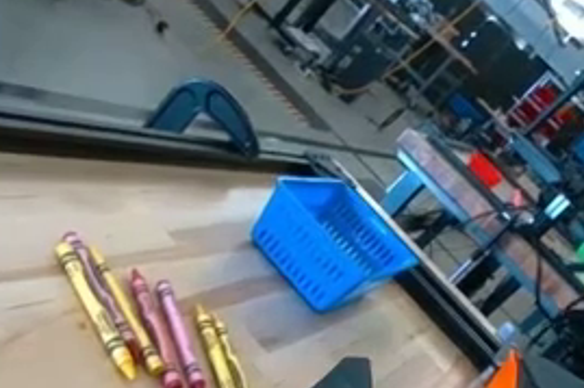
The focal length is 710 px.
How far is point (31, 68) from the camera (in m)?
2.447
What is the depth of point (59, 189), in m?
0.429
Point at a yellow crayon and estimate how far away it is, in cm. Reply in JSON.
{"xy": [111, 341], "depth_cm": 35.4}
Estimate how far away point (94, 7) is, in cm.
336.9
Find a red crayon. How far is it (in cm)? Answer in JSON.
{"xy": [150, 313], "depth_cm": 39.5}
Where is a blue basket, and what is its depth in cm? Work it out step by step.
Pixel: (324, 237)
Edge pixels: (274, 191), (371, 287)
Apparent size = sqrt((371 - 274)**2 + (287 - 191)**2) = 136 px
True size ~ 10.7 cm
Depth = focal length * true size / apparent size = 710 * 10.7 / 136 = 55.9 cm
